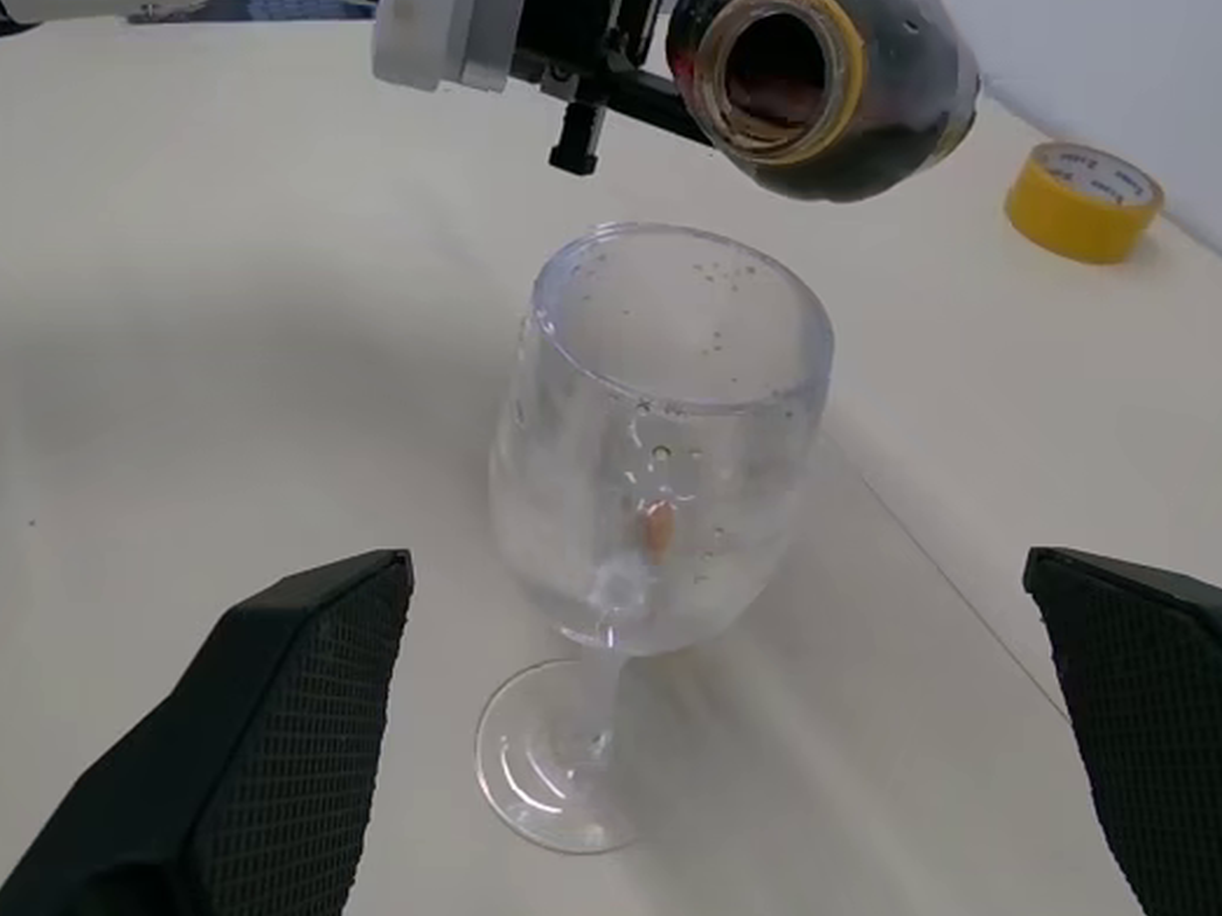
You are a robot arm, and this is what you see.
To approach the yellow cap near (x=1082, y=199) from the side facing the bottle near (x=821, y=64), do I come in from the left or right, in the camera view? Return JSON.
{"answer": "left"}
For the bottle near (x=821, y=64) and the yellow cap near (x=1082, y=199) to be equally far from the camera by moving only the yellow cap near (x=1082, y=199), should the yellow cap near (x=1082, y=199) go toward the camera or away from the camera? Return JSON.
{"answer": "toward the camera"}
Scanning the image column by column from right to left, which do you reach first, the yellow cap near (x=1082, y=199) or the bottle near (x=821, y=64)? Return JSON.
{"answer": "the yellow cap"}
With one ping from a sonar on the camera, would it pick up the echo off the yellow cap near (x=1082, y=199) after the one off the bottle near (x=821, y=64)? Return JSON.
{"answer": "yes"}
